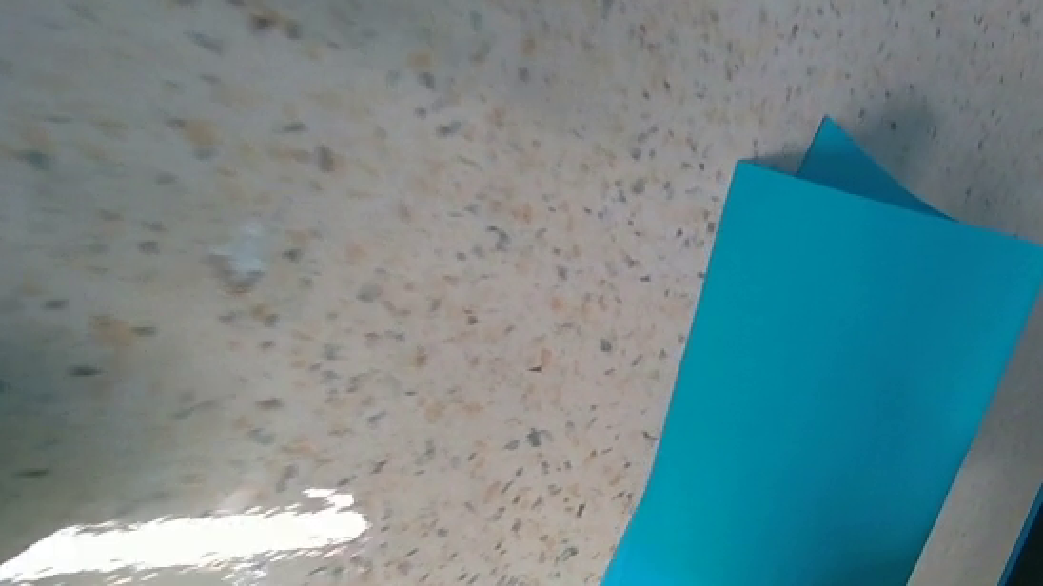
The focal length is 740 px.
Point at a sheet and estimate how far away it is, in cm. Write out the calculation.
Location: (830, 446)
Opposite edges: (661, 441), (918, 556)
Span in pixels = √((918 − 661)² + (556 − 441)²) = 282 px
Actual span ≈ 8.1 cm
Depth = focal length × actual span / span in pixels = 740 × 8.1 / 282 = 21.3 cm
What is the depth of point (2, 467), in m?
0.094
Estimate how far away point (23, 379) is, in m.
0.093
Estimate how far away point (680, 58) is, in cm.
15.3
